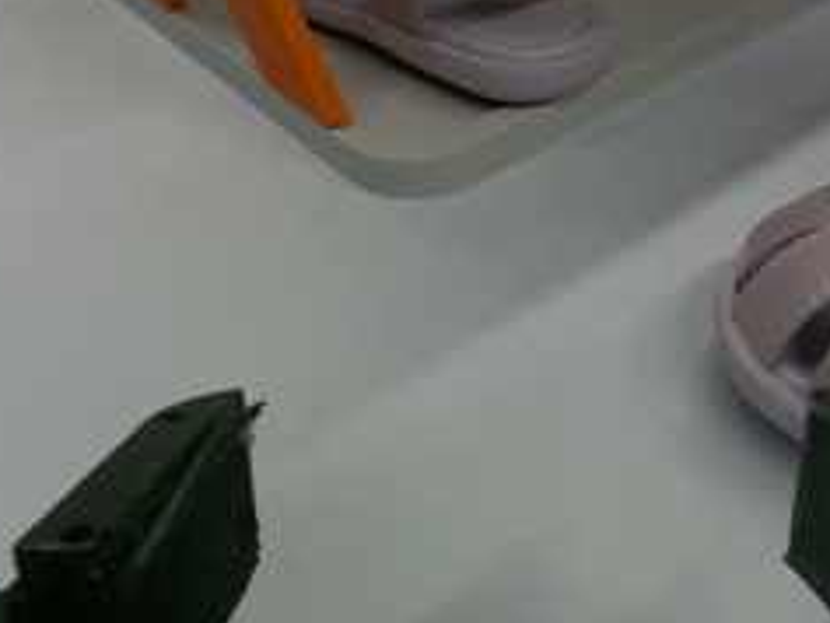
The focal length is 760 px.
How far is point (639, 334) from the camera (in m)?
0.175
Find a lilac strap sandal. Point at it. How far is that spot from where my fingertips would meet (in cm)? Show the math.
Where the fingertips would meet: pixel (530, 428), depth ~ 11.4 cm
Lilac strap sandal: pixel (467, 19), depth ~ 22.1 cm
Forward = object depth - fingertip depth = 22.1 - 11.4 = 10.7 cm
Right of the fingertips ~ -0.9 cm
Down from the fingertips ~ -11.2 cm
Straight-line distance = sqrt(forward**2 + right**2 + down**2) = sqrt(10.7**2 + (-0.9)**2 + (-11.2)**2) = 15.5 cm
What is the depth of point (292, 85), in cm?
21.8
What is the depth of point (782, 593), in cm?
13.4
